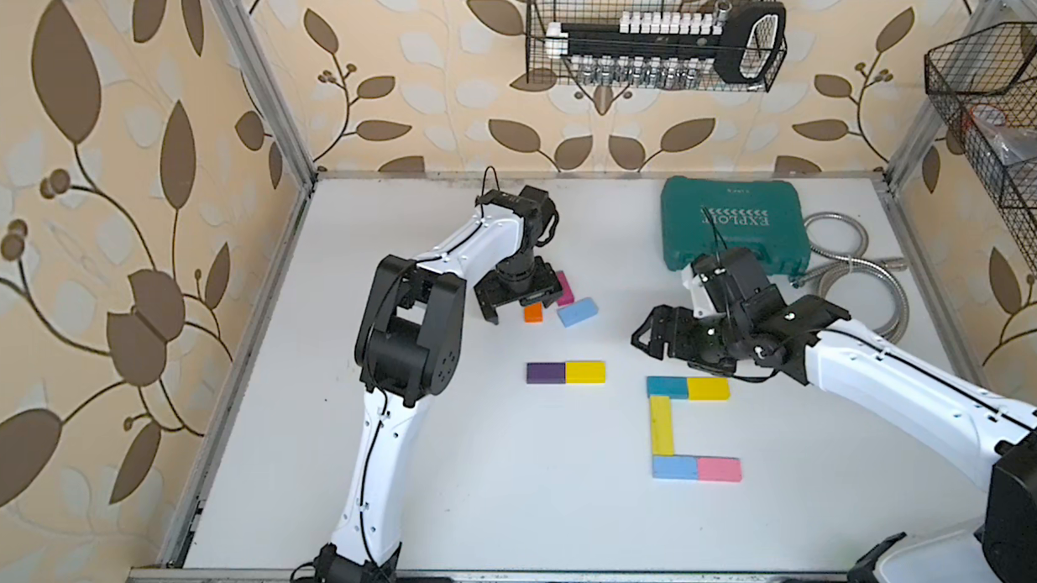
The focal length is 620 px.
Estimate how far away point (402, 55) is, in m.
1.067
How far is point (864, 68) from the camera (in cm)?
108.0
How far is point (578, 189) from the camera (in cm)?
124.0
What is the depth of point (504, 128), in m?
1.186
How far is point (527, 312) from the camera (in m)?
1.022
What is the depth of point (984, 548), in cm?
46.8
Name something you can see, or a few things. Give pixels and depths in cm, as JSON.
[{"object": "large yellow block", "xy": [588, 371], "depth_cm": 94.9}, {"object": "pink block", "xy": [711, 469], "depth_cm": 85.2}, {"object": "teal block", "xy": [655, 387], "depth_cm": 93.1}, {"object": "long yellow block", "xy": [662, 407], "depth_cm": 91.9}, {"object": "black white tool in basket", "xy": [745, 41], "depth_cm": 85.3}]
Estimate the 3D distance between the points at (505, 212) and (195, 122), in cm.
51.1
